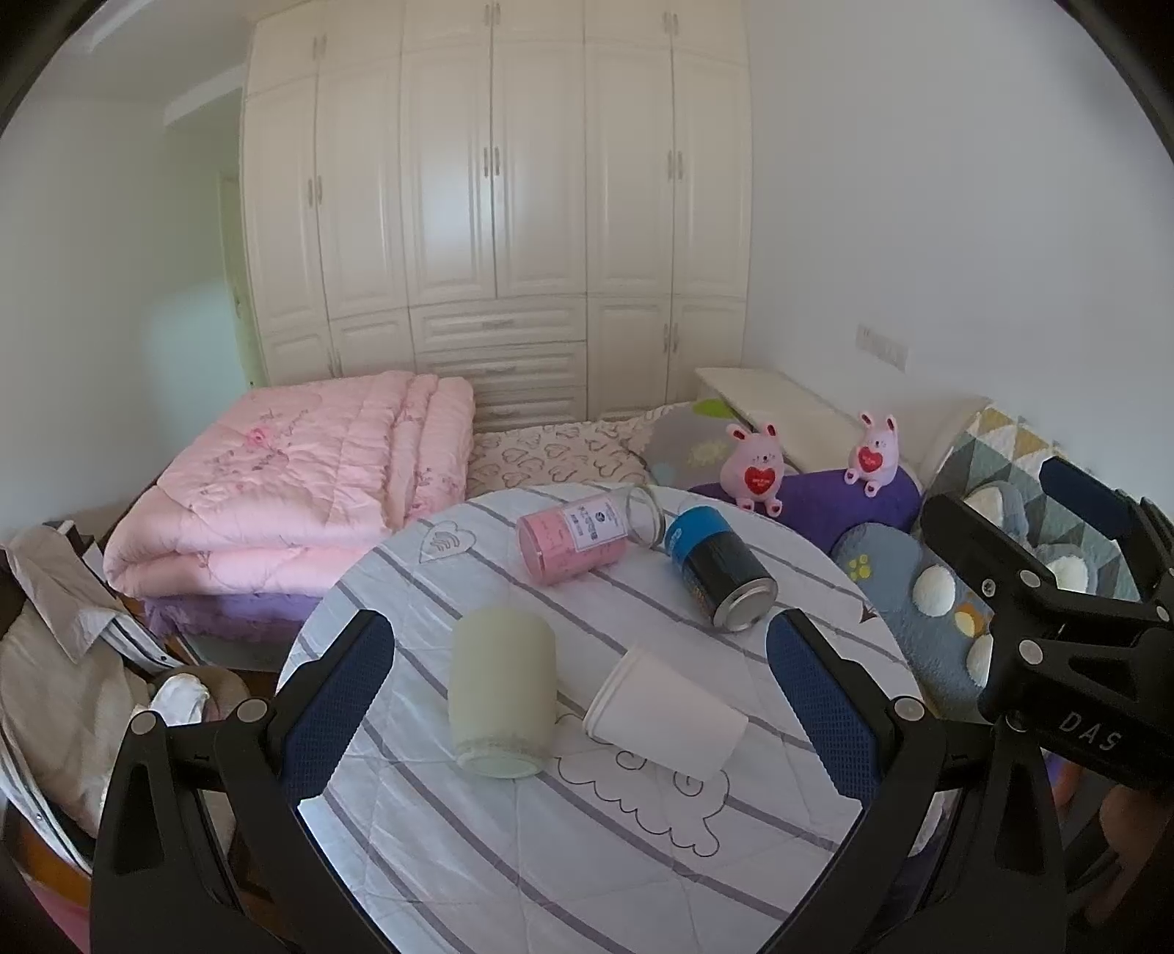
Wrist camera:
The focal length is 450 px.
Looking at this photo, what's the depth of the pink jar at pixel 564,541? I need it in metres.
Its depth is about 0.393 m.
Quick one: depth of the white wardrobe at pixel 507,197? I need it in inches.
Somewhere near 63.0 in.
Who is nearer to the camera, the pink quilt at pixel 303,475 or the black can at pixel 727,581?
The black can is the nearer one.
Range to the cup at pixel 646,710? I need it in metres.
Depth: 0.246 m.
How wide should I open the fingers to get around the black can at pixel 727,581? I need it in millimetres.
62 mm
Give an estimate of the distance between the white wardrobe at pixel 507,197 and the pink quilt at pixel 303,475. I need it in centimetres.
Just about 140.5 cm.
